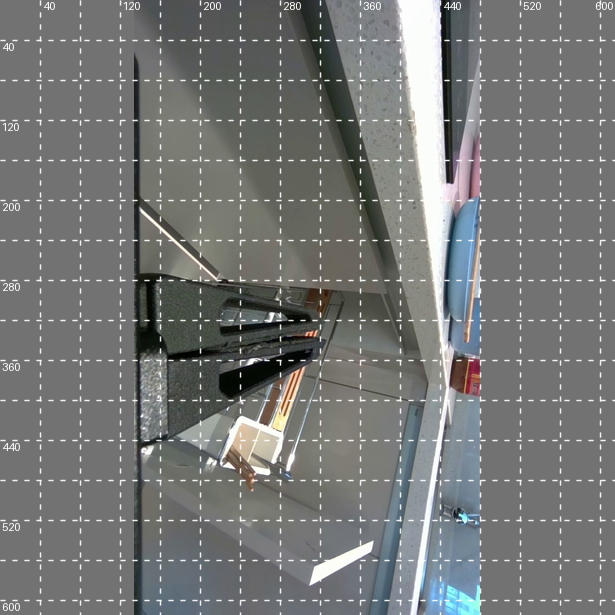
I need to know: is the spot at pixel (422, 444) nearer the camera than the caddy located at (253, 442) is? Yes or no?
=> No
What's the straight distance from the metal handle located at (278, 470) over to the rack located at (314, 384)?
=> 10.2 inches
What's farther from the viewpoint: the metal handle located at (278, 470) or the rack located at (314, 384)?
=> The rack
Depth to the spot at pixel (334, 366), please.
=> 33.1 inches
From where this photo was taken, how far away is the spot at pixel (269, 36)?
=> 8.4 inches
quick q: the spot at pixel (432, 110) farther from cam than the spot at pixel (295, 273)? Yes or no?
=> No
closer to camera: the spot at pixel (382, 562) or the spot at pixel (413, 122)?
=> The spot at pixel (413, 122)
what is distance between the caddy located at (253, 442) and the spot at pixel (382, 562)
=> 14.2 inches
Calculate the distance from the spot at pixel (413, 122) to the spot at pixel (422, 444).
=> 25.2 inches
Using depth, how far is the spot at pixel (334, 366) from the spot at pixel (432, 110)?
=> 26.5 inches
